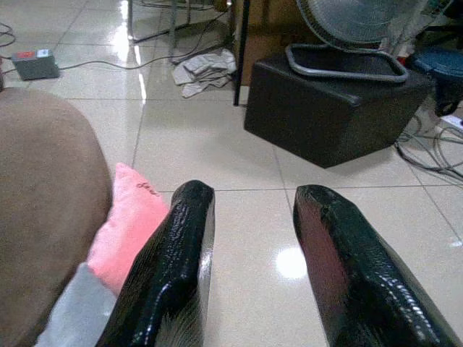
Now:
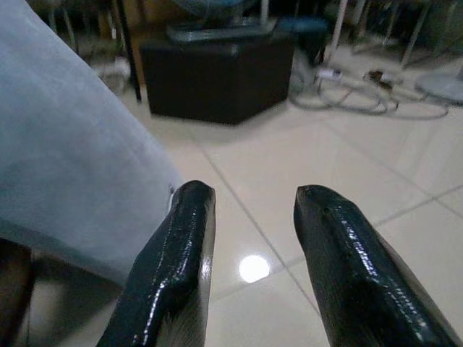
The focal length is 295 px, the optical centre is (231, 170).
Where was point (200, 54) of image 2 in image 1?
[315, 94]
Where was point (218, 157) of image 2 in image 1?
hidden
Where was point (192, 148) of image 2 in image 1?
[275, 185]
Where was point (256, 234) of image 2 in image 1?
[315, 317]
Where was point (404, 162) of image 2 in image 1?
out of view
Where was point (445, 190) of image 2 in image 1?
out of view
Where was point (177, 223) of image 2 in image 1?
on the gripper
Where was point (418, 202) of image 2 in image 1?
out of view
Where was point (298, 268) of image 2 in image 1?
out of view
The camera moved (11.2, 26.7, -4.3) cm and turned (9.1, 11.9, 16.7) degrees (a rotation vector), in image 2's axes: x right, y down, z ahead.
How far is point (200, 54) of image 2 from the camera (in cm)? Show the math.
Same point in image 1: (315, 94)
Lens distortion: small
With the camera's turn undone = (315, 94) rotated by (-9.1, -11.9, -16.7) degrees = (234, 132)
Disparity in y = 132 - 54 = 78 px
Pixels from centre = 132 - 170 = -38 px
Depth = (focal length * move down - pixels from centre * move ahead) / disparity = (295 * 26.7 - (-38) * (-4.3)) / 78 = (7876.5 - 163.4) / 78 = 7713.1 / 78 = 98.9 cm
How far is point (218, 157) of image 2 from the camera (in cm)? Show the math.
Same point in image 1: hidden, so can't triangulate
Depth by eye ~ 98.5 cm
